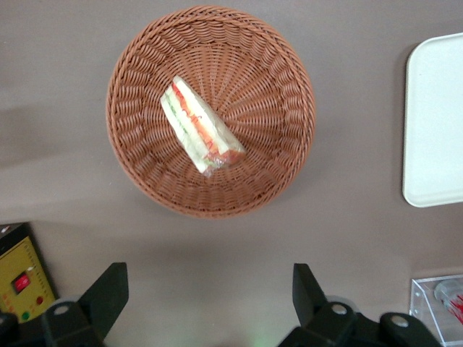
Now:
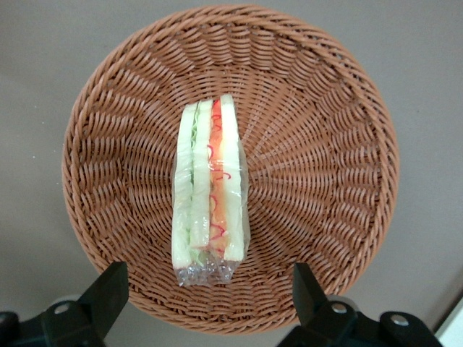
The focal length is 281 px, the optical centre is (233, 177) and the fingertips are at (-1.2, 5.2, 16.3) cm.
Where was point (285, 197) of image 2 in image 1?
[251, 120]
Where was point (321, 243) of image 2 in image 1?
[283, 143]
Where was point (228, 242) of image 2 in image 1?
[217, 145]
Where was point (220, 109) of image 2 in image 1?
[176, 87]
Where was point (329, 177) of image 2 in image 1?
[275, 97]
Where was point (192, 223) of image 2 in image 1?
[196, 148]
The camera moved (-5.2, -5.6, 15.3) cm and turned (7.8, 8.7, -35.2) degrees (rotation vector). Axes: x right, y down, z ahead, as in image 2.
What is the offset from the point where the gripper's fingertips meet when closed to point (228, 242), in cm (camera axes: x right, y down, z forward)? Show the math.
In image 1: (217, 145)
Lens distortion: small
Without the rotation = (217, 145) rotated by (-7.8, -8.7, 35.2) degrees = (187, 165)
Shift in y = 165 - 242 = -77 px
Pixels from centre = 165 - 177 = -12 px
Depth = (focal length × move down - pixels from centre × move ahead) / shift = (281 × (-5.6) - (-12) × 15.3) / (-77) = (-1573.6 - (-183.6)) / (-77) = -1390 / (-77) = 18.1 cm
Right of the camera = (x - centre x) × depth / focal length = (228 - 233) × 18.1 / 281 = -0.3 cm
Down from the camera = (y - centre y) × depth / focal length = (242 - 177) × 18.1 / 281 = 4.2 cm
From the fingertips = (right, down, depth) - fingertips = (-0.3, 4.2, 18.1) - (-1.2, 5.2, 16.3) = (0.9, -1.0, 1.8) cm
If I closed now, would that point be between the fingertips? no
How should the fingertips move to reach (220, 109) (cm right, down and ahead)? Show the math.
In image 1: (176, 87)
Lens distortion: small
Without the rotation = (176, 87) rotated by (-7.8, -8.7, 35.2) degrees = (187, 95)
Shift in x = 187 - 220 = -33 px
Pixels from centre = 187 - 233 = -46 px
Depth = (focal length × move right - pixels from centre × move ahead) / shift = (281 × (-5.2) - (-46) × 15.3) / (-33) = (-1461.2 - (-703.8)) / (-33) = -757.4 / (-33) = 23.0 cm
Right of the camera = (x - centre x) × depth / focal length = (220 - 233) × 23.0 / 281 = -1.1 cm
Down from the camera = (y - centre y) × depth / focal length = (109 - 177) × 23.0 / 281 = -5.6 cm
From the fingertips = (right, down, depth) - fingertips = (-1.1, -5.6, 23.0) - (-1.2, 5.2, 16.3) = (0.1, -10.8, 6.7) cm
If I closed now, would that point be between the fingertips? no
